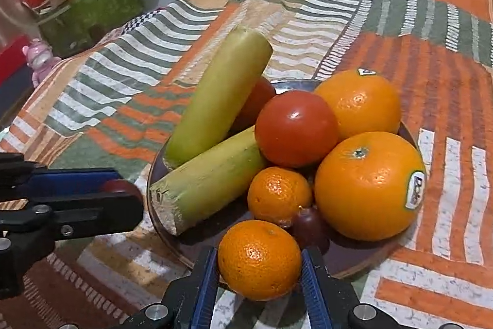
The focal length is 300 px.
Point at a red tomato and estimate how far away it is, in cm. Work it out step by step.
Position in the image: (296, 129)
Edge pixels: (258, 144), (334, 115)
Size in the image = √((334 - 258)² + (144 - 115)²) = 81 px
Physical size ≈ 4.6 cm
Distance = focal length · physical size / size in the image = 300 · 4.6 / 81 = 17.0 cm
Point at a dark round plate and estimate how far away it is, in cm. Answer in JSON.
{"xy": [348, 256], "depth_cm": 15.2}
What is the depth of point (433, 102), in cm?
22.5
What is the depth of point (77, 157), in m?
0.254
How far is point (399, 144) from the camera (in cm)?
14.0
